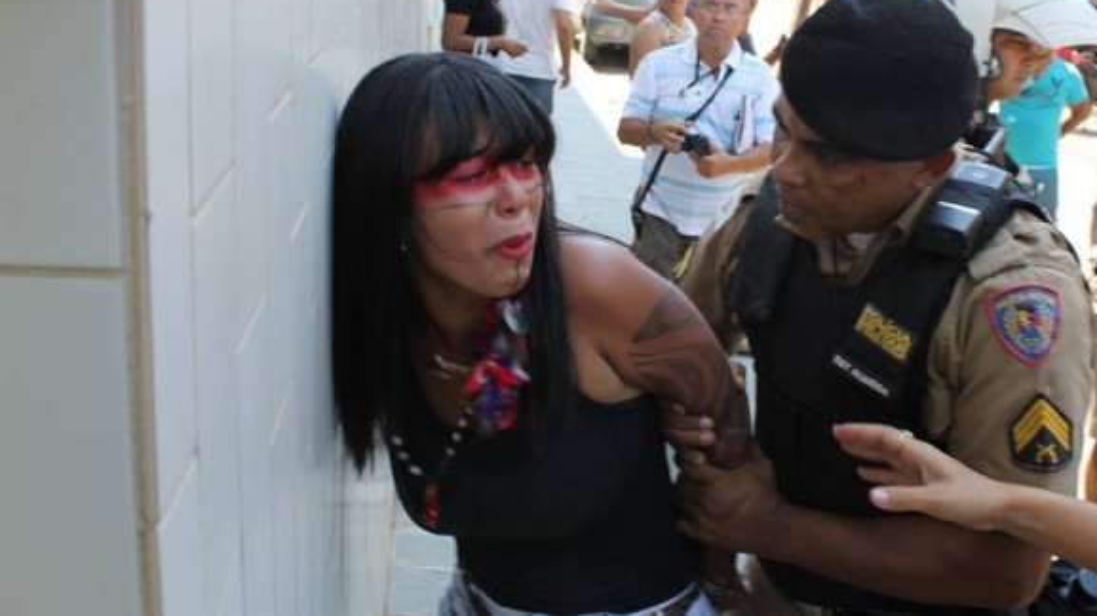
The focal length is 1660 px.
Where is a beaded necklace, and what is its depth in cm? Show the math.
Pixel: (487, 390)
Edge pixels: (428, 527), (521, 293)
Size in pixels = sqrt((521 - 428)^2 + (527 - 293)^2) = 252 px
True size: about 31.9 cm
Depth = focal length * true size / size in pixels = 1660 * 31.9 / 252 = 210.1 cm
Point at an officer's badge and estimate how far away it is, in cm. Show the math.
Pixel: (1027, 322)
Edge pixels: (1018, 288), (1039, 362)
Size in pixels = sqrt((1039 - 1018)^2 + (362 - 288)^2) = 77 px
True size: about 9.5 cm
Depth = focal length * true size / size in pixels = 1660 * 9.5 / 77 = 204.8 cm
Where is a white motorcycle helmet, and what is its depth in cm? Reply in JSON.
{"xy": [1016, 0], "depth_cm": 320.5}
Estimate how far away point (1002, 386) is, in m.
2.05
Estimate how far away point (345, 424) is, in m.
2.22
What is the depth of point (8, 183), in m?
1.40
